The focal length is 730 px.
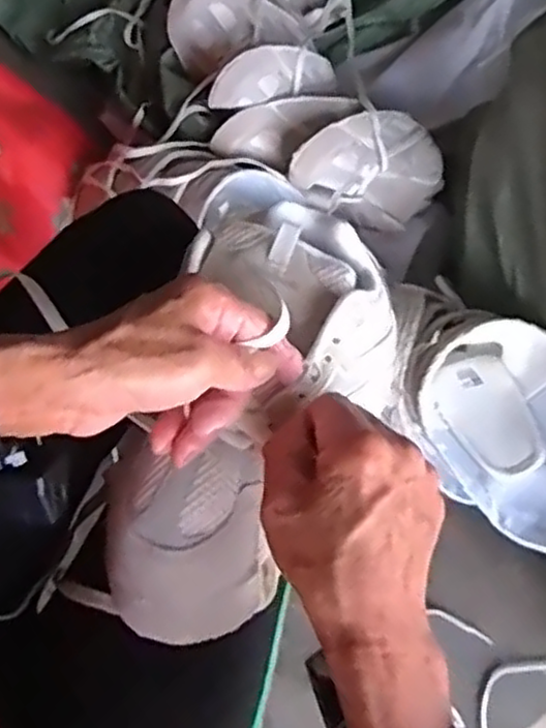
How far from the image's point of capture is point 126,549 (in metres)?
0.377

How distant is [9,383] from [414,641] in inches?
7.67

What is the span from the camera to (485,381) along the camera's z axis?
2.686 feet

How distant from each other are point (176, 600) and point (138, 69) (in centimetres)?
85.0

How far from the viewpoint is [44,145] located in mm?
849

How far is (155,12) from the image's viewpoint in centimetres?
105.4

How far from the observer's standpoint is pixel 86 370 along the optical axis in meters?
0.294

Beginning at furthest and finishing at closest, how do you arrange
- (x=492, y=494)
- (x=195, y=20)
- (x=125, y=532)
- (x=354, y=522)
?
(x=195, y=20) > (x=492, y=494) > (x=125, y=532) > (x=354, y=522)

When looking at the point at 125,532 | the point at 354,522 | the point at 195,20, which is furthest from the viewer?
the point at 195,20

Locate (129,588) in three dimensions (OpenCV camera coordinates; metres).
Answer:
(-0.075, 0.112, 0.388)

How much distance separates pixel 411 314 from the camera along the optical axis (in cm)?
79.5

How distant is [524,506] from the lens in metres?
0.766

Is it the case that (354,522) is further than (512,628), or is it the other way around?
(512,628)

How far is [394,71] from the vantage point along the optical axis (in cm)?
103.3

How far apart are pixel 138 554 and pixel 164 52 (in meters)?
0.758

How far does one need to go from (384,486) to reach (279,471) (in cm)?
4.8

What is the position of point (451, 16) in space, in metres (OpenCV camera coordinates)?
(0.268, -0.525, 1.069)

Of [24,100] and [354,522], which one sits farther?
[24,100]

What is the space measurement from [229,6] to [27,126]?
0.302 meters

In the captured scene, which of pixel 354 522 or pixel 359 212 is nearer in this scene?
pixel 354 522

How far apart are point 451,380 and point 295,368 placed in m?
0.489

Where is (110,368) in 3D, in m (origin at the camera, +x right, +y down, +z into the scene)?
(-0.067, 0.001, 0.296)

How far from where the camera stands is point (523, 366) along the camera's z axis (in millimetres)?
816
